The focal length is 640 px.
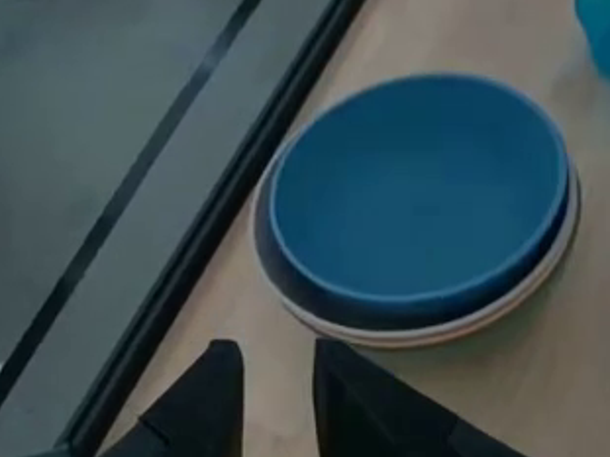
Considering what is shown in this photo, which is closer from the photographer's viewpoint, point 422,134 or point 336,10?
point 422,134

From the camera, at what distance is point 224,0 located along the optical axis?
2.051 meters

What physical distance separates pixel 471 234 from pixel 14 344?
1.450 meters

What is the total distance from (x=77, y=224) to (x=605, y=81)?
149.6cm

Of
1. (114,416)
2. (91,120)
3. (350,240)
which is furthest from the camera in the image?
(91,120)

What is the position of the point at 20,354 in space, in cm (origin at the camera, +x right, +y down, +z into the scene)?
(-70.8, 31.1, 149.2)

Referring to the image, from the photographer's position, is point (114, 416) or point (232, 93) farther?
point (232, 93)

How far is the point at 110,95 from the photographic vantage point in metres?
1.990

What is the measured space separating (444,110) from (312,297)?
14.1 cm

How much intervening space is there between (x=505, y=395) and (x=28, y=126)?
2069 mm

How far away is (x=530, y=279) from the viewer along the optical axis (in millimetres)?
317

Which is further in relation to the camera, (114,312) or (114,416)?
(114,312)

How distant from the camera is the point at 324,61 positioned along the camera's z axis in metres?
0.560

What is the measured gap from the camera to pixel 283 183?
377mm

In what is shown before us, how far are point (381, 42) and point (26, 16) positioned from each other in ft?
8.087

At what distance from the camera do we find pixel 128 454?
6.4 centimetres

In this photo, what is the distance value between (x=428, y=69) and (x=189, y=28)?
1.679m

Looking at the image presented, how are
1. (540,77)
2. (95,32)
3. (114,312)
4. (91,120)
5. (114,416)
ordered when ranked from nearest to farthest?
1. (114,416)
2. (540,77)
3. (114,312)
4. (91,120)
5. (95,32)

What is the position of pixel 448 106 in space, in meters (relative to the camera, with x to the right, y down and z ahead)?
(0.082, -0.071, 0.388)

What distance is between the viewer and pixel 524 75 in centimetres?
47.8

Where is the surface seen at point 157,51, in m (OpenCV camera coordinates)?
(-0.478, -0.568, 2.032)

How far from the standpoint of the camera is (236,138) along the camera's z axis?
164.8 centimetres

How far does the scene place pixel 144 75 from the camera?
198.7cm
